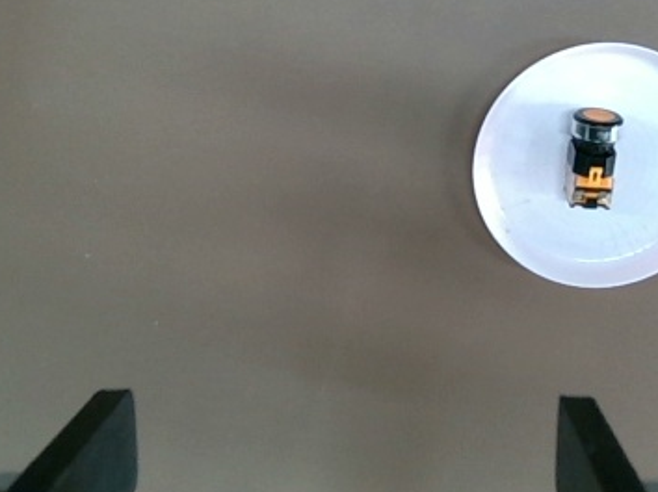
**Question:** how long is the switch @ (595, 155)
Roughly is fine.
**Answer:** That's around 7 cm.

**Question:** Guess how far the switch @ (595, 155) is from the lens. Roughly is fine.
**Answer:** Somewhere near 50 cm.

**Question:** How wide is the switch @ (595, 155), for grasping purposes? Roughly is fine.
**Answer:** About 3 cm, judging by the image.

